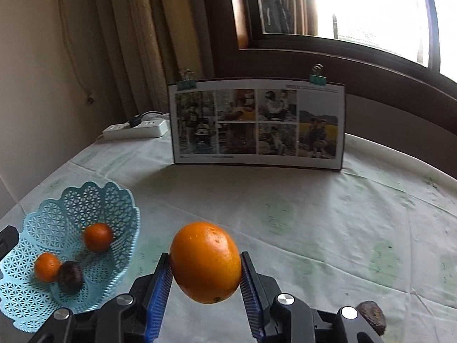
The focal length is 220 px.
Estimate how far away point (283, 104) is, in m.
0.29
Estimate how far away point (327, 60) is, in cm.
47.7
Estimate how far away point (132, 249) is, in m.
0.18
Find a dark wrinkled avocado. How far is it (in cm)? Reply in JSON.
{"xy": [70, 275], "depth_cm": 19.9}
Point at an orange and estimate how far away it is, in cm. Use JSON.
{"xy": [206, 265], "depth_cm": 9.5}
